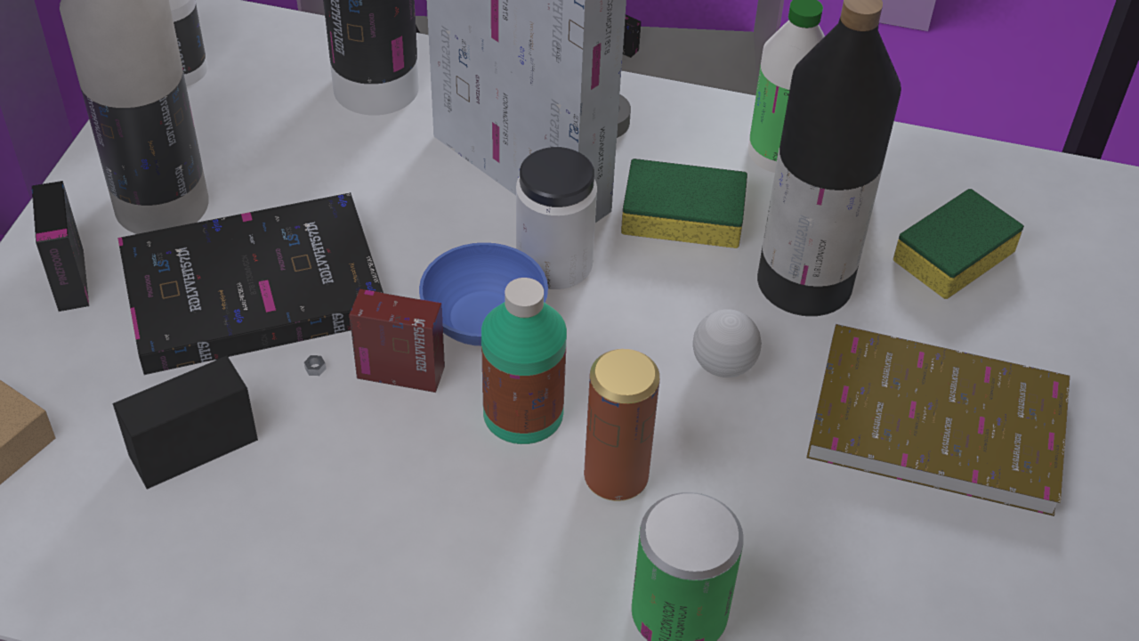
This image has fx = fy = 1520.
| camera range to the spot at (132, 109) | 1.30 m |
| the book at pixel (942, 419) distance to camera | 1.27 m |
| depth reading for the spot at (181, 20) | 1.50 m |
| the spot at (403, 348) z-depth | 1.26 m |
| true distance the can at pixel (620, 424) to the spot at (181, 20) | 0.66 m |
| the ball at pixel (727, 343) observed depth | 1.28 m |
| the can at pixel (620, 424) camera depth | 1.15 m |
